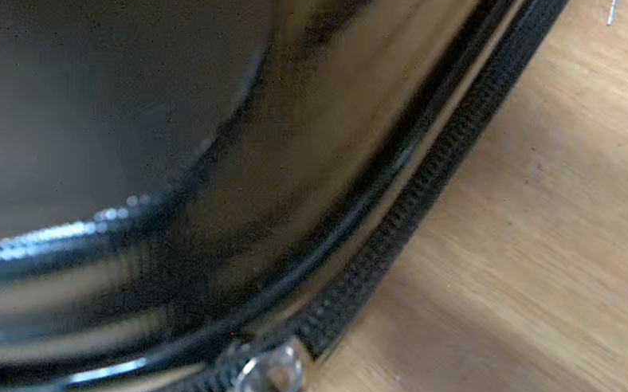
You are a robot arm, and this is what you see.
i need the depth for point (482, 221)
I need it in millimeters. about 218 mm
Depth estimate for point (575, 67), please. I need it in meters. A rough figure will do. about 0.26 m
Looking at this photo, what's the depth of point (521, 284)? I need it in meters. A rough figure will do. about 0.21 m
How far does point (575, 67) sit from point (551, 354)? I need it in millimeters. about 126 mm
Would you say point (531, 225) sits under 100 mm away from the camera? no
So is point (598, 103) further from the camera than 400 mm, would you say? no
